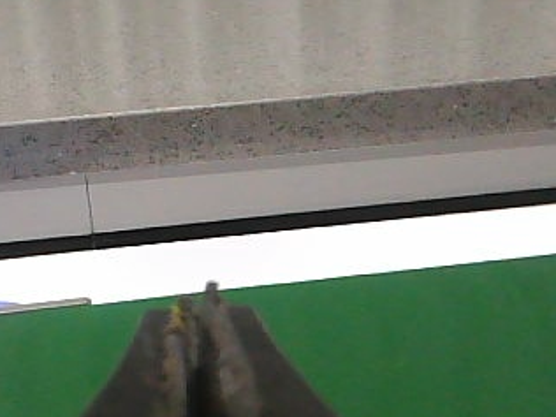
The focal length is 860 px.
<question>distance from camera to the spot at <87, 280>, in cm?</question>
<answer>about 53.5 cm</answer>
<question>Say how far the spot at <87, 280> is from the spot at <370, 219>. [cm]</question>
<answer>about 20.5 cm</answer>
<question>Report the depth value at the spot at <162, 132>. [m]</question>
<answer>about 0.548 m</answer>
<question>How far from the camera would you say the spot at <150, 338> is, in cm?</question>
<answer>about 10.8 cm</answer>
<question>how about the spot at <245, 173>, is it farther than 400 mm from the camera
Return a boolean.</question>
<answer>true</answer>
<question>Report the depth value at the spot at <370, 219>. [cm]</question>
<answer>about 61.7 cm</answer>
